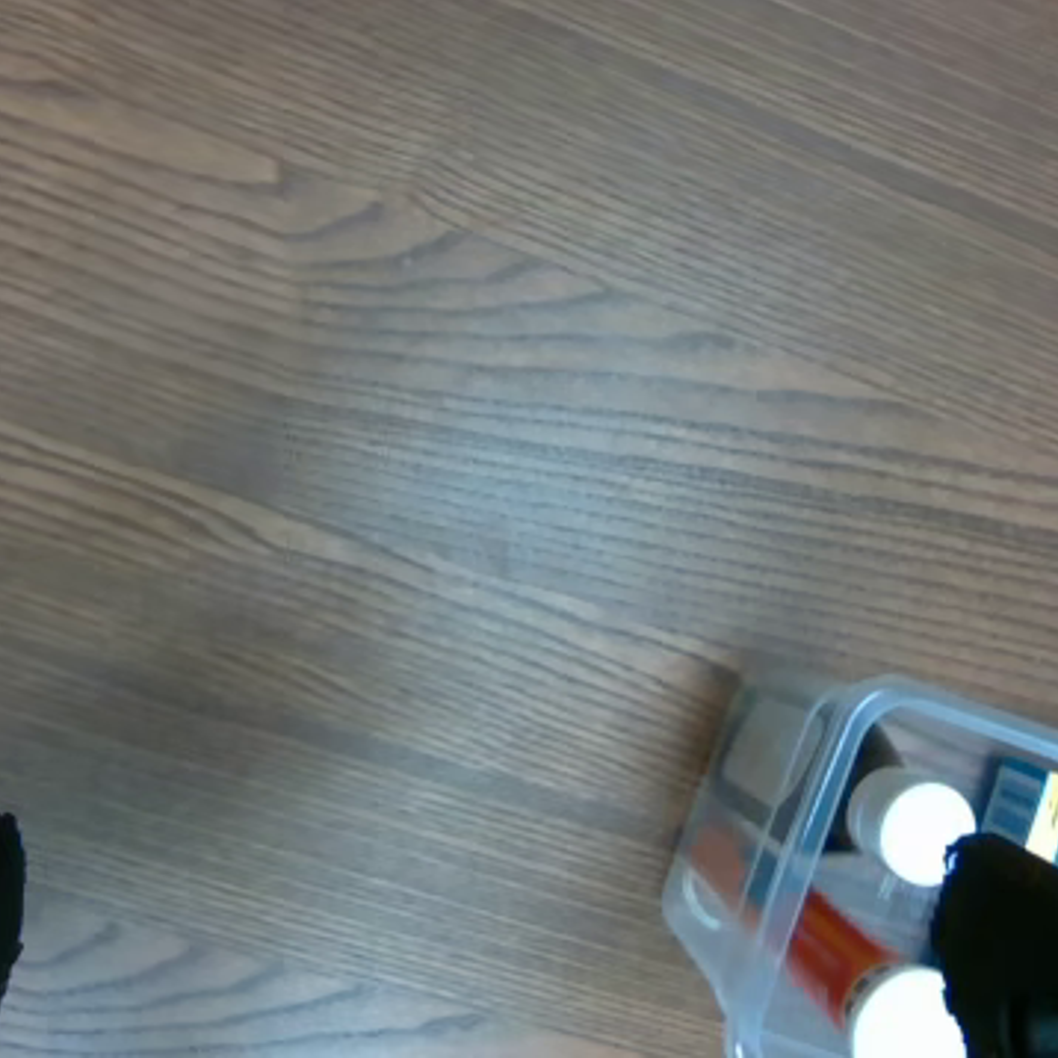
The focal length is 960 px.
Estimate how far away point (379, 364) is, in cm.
35.8
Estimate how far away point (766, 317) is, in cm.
38.3
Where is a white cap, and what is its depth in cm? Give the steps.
Position in the image: (908, 811)
Edges: (880, 861), (932, 781)
Apparent span = √((932 - 880)² + (861 - 781)²) = 95 px
Physical span ≈ 2.7 cm
Depth = focal length × physical span / apparent span = 960 × 2.7 / 95 = 27.3 cm
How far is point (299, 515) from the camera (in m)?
0.355
